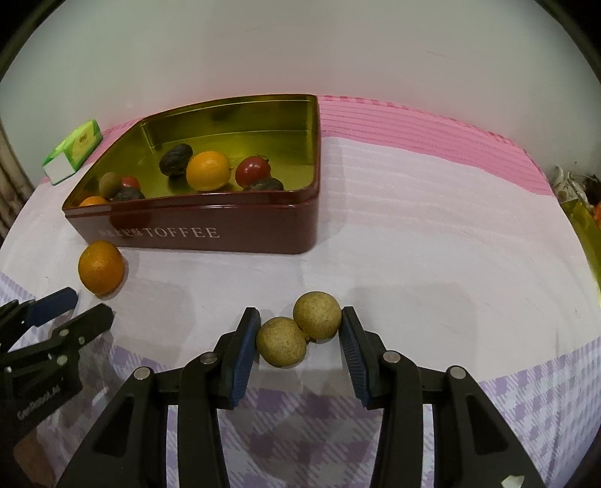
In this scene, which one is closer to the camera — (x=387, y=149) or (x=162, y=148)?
(x=387, y=149)

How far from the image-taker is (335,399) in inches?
4.10

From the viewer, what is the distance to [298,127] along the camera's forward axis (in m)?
0.243

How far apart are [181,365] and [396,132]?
0.334 m

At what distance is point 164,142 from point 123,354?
10.81 inches

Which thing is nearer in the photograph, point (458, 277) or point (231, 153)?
point (458, 277)

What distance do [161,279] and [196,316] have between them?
42 millimetres

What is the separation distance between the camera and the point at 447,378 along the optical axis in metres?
0.063

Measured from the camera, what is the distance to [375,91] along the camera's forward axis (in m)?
0.305

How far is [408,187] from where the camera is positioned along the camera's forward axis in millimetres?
194

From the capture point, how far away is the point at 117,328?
0.122 metres

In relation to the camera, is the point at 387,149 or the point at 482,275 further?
the point at 387,149

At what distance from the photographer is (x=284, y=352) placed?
4.04 inches

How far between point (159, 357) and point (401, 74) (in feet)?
1.541

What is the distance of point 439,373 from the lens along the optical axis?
69 millimetres

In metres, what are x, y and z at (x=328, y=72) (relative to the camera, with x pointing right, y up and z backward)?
(0.048, 0.299, -0.291)

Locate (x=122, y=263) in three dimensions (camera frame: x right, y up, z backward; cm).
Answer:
(-13.6, -0.7, -14.2)

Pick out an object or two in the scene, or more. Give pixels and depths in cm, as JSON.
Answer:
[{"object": "orange", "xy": [100, 267], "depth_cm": 12.0}, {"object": "tin", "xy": [263, 240], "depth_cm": 14.4}]
